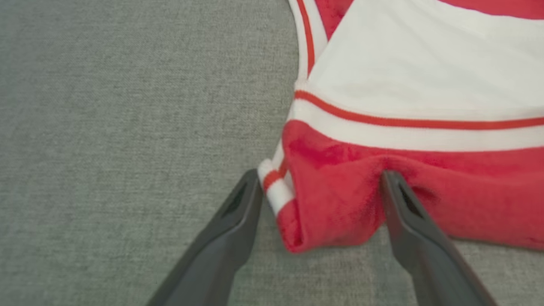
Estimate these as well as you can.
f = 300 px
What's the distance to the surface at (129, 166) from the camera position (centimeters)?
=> 12.3 cm
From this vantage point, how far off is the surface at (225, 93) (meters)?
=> 0.140 m
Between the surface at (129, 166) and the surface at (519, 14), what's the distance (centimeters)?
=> 22.4 cm
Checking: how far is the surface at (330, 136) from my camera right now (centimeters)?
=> 11.3 cm
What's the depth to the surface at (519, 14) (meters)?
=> 0.155 m
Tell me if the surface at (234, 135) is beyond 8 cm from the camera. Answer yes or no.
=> Yes
